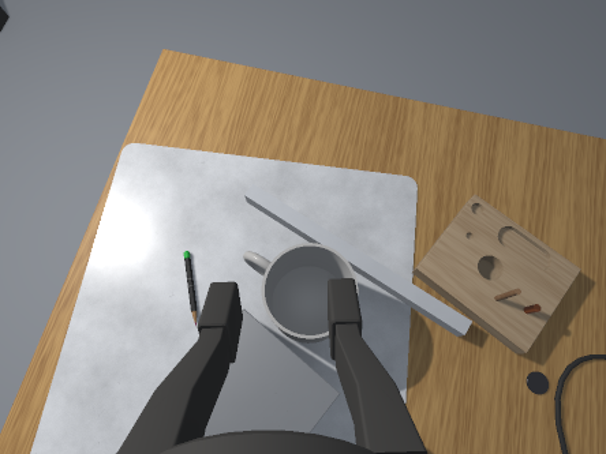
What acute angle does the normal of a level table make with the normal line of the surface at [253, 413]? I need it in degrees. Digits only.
0
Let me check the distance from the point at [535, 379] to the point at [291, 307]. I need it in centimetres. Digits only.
28.3
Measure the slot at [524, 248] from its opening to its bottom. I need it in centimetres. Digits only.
0.7
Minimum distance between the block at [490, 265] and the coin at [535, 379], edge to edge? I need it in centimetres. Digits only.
2.5
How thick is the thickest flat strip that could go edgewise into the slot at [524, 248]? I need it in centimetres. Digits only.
2.8
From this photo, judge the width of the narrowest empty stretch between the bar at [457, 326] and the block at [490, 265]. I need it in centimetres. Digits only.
0.9
